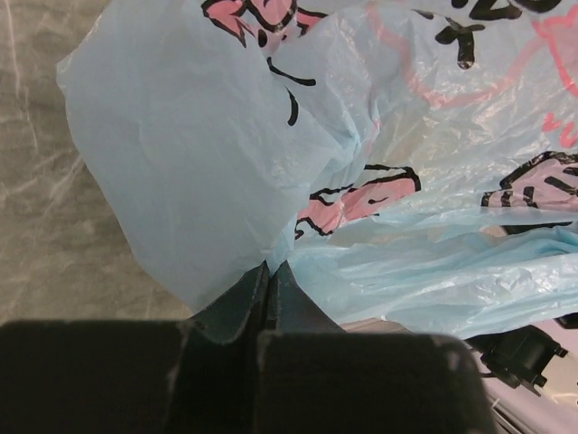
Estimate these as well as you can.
depth diff the spot at (56,102) - the spot at (245,164) = 3.4 cm
farther from camera (the spot at (75,150) vs the spot at (171,345)) = The spot at (75,150)
the spot at (71,174) depth (from camera) = 17.3 cm
